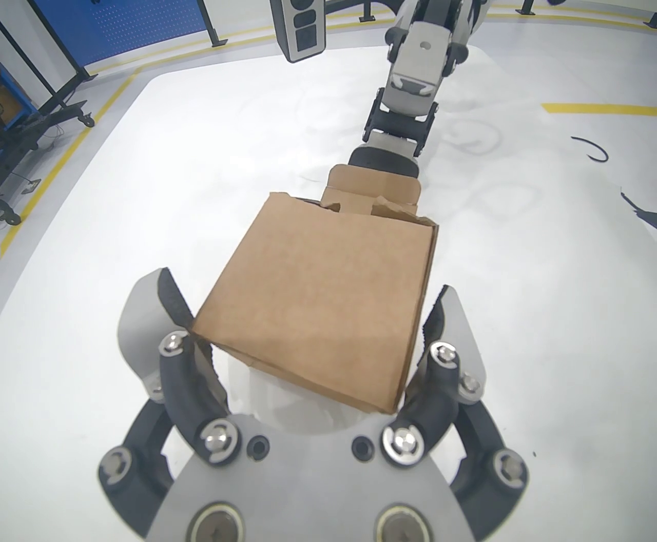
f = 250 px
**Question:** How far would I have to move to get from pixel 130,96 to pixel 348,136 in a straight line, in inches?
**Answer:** About 105.0 in

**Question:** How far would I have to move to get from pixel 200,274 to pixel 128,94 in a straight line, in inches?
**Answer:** About 111.2 in

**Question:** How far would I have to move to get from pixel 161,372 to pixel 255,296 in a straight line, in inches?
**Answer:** About 1.6 in

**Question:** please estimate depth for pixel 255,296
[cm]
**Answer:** About 9.9 cm

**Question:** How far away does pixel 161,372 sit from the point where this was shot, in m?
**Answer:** About 0.072 m

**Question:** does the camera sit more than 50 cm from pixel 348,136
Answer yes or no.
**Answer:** No

